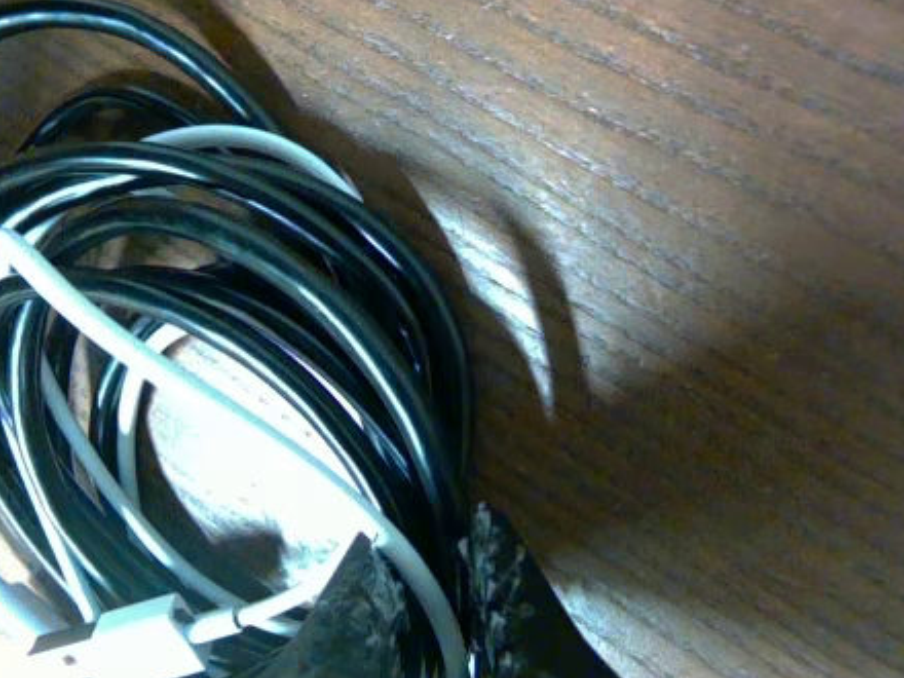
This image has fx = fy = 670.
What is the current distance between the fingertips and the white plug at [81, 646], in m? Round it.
about 0.06 meters

